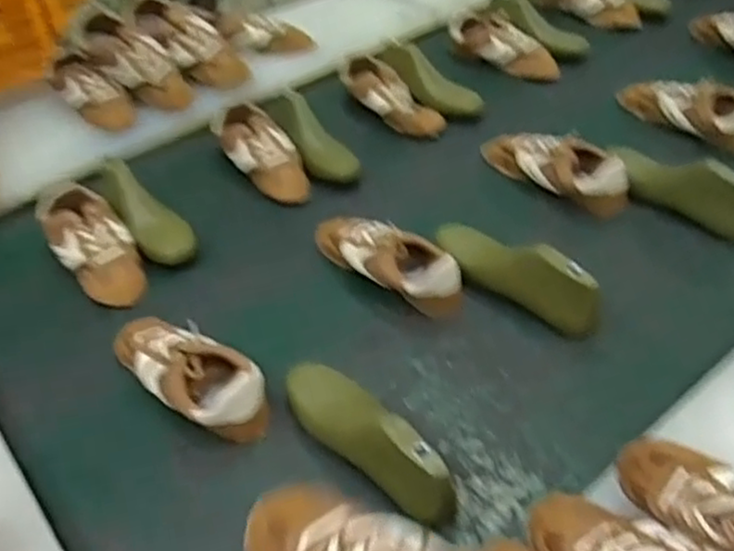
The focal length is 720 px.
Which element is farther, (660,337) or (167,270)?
(167,270)

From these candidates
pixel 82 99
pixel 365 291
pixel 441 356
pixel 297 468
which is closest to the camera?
pixel 297 468

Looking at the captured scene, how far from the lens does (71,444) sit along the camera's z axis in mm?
770

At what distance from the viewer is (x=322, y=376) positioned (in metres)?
0.738

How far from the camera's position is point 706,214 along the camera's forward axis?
931 millimetres

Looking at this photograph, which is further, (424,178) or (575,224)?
(424,178)

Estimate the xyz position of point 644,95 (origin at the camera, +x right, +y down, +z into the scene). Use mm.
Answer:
(448, -291, 1157)

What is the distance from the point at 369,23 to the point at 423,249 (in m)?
0.775

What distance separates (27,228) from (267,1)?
0.852 m

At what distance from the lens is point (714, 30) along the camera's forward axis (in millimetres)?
1317

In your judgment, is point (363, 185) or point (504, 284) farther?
point (363, 185)

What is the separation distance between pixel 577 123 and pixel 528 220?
25.0cm

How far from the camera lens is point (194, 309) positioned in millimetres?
962

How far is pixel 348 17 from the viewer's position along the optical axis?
149.8 centimetres

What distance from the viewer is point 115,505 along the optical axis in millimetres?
701

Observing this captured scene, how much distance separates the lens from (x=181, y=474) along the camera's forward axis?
2.406 ft

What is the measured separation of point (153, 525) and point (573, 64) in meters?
1.102

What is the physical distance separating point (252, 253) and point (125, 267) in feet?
0.569

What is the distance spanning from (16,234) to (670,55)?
117.5cm

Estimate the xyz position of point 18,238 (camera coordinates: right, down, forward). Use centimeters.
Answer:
(-51.1, -5.4, 105.0)

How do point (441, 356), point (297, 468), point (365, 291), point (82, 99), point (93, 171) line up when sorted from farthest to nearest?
point (82, 99)
point (93, 171)
point (365, 291)
point (441, 356)
point (297, 468)

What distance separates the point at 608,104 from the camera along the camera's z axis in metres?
1.204

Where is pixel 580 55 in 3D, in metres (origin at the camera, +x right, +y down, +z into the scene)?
(0.405, -0.418, 1.359)
